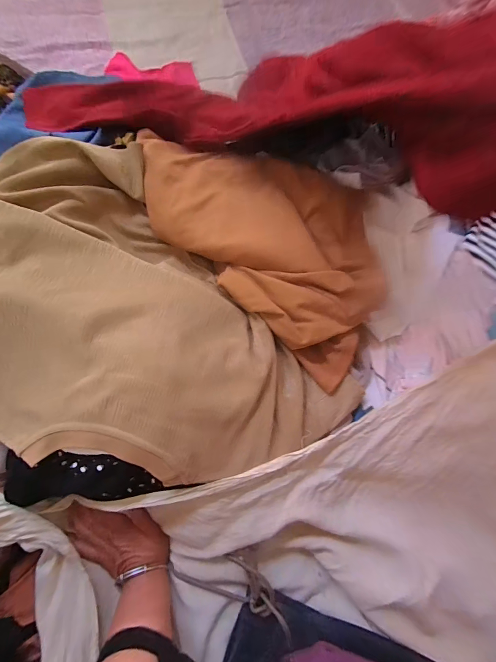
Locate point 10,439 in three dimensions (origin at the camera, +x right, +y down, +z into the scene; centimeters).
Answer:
(-27.6, 12.6, 33.9)

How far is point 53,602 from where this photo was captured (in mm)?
358

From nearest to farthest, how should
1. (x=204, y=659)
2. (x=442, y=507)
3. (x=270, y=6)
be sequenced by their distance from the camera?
(x=204, y=659) < (x=442, y=507) < (x=270, y=6)

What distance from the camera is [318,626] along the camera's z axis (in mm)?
369

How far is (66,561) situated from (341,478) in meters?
0.372

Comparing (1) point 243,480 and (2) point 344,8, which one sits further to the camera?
(2) point 344,8

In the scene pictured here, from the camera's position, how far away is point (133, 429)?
0.318m

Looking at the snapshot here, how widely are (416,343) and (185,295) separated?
0.334 meters

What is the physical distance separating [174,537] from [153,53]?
38.64 inches

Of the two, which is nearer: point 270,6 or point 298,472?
point 298,472

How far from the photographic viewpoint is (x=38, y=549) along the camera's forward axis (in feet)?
1.200

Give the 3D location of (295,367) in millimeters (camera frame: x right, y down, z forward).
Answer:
(66, 51, 407)

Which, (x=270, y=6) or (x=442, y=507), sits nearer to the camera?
(x=442, y=507)

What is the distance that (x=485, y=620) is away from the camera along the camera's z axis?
1.328 feet

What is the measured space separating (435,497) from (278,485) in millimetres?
241

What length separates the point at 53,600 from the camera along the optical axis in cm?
35.9

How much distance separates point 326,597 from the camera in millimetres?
402

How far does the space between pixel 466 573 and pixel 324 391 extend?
0.334 metres

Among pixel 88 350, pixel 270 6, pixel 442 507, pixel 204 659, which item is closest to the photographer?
pixel 88 350

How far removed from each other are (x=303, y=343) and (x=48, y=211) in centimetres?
39.4

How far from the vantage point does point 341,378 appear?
0.408 m

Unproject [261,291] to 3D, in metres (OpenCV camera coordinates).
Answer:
(0.018, -0.054, 0.397)

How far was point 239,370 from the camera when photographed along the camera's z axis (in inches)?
14.56
